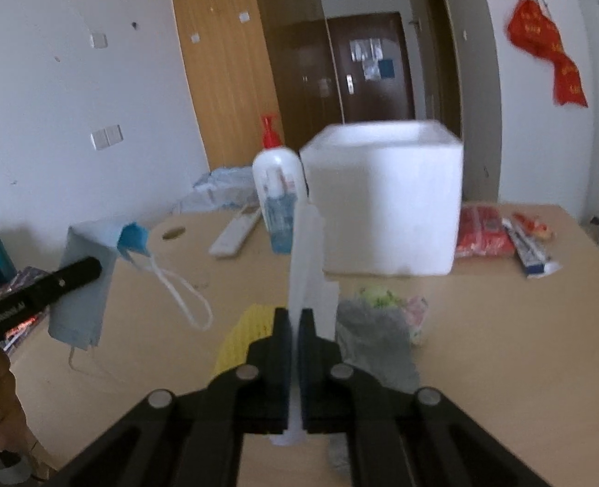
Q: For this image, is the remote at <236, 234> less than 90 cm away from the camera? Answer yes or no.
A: Yes.
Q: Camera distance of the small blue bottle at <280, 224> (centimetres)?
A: 41.5 cm.
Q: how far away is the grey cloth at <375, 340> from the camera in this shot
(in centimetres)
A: 24.2 cm.
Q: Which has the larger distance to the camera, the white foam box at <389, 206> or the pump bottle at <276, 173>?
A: The pump bottle.
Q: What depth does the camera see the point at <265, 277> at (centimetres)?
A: 38.7 cm.
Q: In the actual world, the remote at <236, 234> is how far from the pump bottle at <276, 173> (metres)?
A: 0.143 m.
